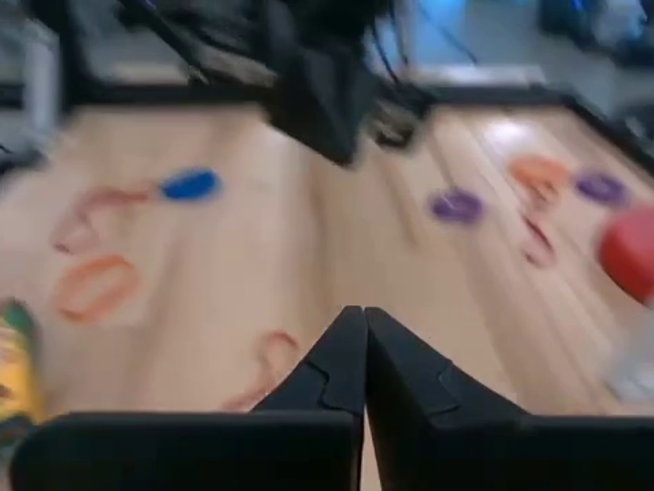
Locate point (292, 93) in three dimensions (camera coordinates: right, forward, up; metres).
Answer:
(-0.022, 0.279, 0.096)

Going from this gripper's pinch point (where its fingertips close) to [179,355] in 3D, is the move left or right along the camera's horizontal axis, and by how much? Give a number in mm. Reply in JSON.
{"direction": "left", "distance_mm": 111}

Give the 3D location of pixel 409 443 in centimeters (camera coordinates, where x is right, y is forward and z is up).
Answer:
(1.3, 6.7, -3.0)

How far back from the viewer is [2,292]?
0.34 m

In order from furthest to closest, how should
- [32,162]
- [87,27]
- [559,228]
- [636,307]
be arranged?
[87,27] > [32,162] > [559,228] > [636,307]

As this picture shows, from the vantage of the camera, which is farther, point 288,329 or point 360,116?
point 288,329

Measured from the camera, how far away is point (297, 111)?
282 mm

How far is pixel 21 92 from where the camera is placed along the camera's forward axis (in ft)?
2.09

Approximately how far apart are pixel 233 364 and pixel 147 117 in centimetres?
45.0

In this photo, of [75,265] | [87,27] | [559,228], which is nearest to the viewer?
[75,265]

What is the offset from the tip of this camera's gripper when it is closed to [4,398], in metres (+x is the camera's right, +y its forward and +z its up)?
(-0.188, 0.132, -0.065)

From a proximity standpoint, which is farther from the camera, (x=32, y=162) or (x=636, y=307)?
(x=32, y=162)

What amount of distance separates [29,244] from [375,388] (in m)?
0.41

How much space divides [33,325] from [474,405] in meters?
0.34

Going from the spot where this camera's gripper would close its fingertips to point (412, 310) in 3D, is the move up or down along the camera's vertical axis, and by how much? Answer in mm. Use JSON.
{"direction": "down", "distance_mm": 30}

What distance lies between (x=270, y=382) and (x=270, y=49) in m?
0.21

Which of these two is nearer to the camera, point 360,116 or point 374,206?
point 360,116

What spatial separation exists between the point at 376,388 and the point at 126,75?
751mm

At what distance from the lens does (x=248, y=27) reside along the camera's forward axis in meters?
0.27

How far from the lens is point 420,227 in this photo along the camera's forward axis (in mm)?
422

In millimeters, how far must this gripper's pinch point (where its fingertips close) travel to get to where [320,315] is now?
223

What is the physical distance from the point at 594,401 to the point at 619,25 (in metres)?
4.56

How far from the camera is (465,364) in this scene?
0.30 metres

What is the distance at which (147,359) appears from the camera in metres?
0.29

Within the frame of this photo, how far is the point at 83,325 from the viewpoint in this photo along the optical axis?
1.042 feet

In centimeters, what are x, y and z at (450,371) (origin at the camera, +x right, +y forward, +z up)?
(2.0, 7.1, -2.0)

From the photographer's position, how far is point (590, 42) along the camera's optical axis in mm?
3704
